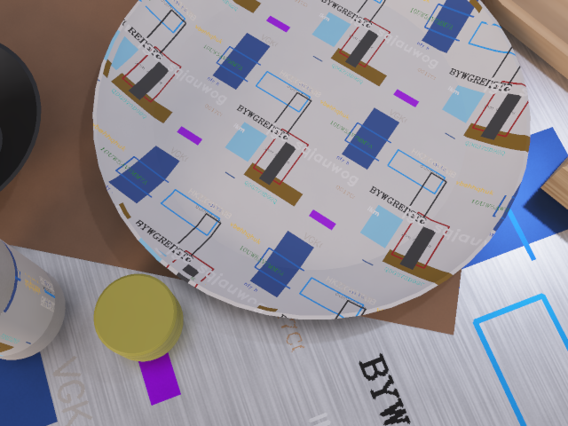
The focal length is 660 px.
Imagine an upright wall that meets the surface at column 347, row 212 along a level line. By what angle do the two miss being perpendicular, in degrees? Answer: 0 degrees
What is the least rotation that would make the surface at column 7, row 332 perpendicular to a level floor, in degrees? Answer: 0 degrees
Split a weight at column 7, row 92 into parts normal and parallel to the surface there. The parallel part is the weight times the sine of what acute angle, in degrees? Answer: 44 degrees
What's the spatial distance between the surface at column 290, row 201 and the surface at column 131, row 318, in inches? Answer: 4 inches
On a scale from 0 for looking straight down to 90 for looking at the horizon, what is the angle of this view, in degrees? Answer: 19 degrees
